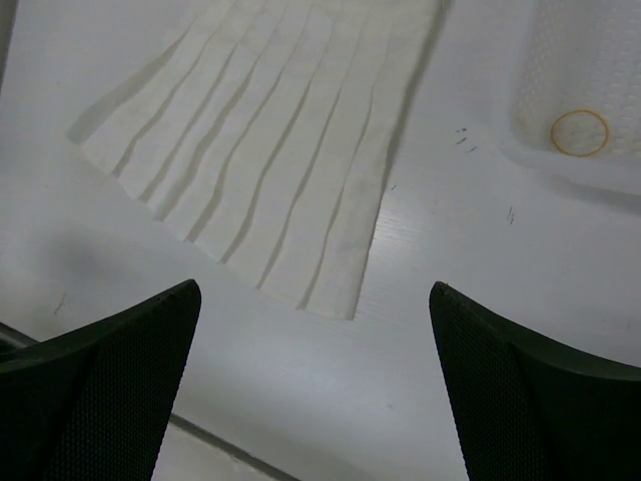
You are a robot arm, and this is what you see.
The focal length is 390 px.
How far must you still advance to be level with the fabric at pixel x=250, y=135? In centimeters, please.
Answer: 32.4 cm
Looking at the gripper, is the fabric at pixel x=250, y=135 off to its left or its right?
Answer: left
